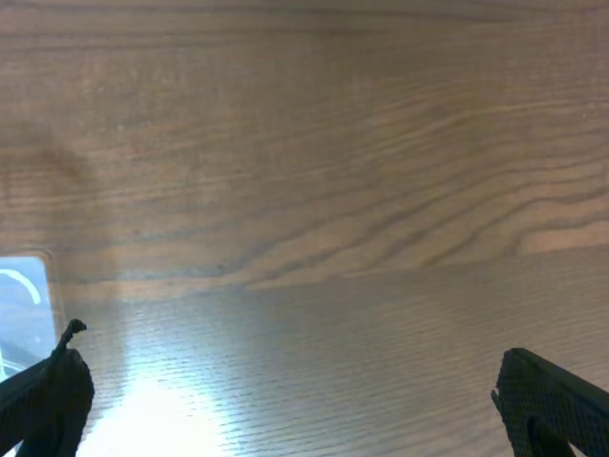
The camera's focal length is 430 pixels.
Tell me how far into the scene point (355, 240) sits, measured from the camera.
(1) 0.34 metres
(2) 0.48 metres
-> (1) 0.34 metres
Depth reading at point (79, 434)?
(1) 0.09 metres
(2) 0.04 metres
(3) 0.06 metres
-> (1) 0.09 metres
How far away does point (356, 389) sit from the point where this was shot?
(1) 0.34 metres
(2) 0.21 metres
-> (1) 0.34 metres
